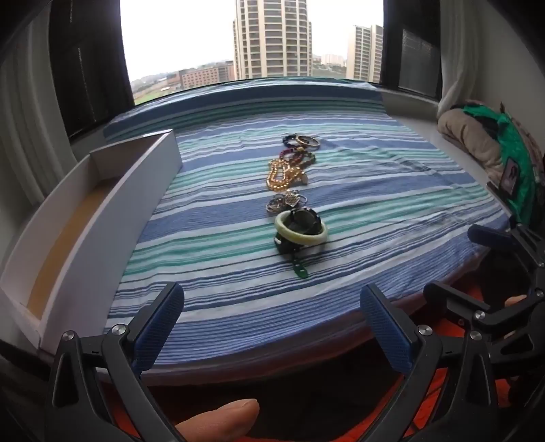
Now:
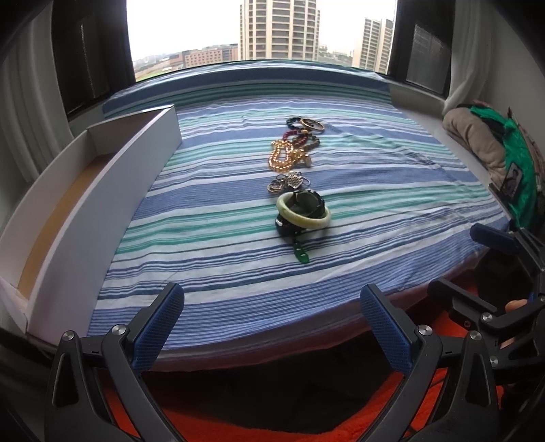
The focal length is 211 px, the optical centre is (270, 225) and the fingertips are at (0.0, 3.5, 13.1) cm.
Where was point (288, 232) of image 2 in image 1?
[287, 249]
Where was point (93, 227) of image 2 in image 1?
[101, 251]
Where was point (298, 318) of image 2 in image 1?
[299, 330]
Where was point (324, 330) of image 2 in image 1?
[325, 340]
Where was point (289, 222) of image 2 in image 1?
[287, 240]
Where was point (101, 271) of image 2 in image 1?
[110, 291]
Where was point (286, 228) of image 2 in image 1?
[285, 246]
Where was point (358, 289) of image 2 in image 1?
[357, 299]
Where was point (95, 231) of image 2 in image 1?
[104, 254]
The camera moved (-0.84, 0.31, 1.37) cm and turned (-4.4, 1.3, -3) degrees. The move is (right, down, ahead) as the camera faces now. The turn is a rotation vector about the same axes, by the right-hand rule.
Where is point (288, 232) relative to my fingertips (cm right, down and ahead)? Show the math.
Same point in image 1: (287, 249)
Lens distortion: small
With the camera's turn undone = (287, 249) rotated by (4.4, -1.3, 3) degrees = (281, 233)
Shift in x = 281 - 288 = -7 px, too small to triangulate
Depth ≈ 27.5 cm
Right of the camera = (x - centre x) × depth / focal length = (288 - 270) × 27.5 / 211 = 2.3 cm
Down from the camera = (y - centre y) × depth / focal length = (232 - 225) × 27.5 / 211 = 0.9 cm
From the fingertips = (right, down, depth) - fingertips = (2.3, 0.9, 27.5) - (0.0, 3.5, 13.1) = (2.3, -2.6, 14.4) cm
Between the fingers? no
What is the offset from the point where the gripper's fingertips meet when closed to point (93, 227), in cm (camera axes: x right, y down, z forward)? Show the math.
Same point in image 1: (101, 251)
Lens distortion: too large to triangulate
Depth ≈ 20.2 cm
Right of the camera ≈ -23.1 cm
Down from the camera ≈ 0.3 cm
From the fingertips = (right, down, depth) - fingertips = (-23.1, 0.3, 20.2) - (0.0, 3.5, 13.1) = (-23.1, -3.2, 7.1) cm
Between the fingers? no
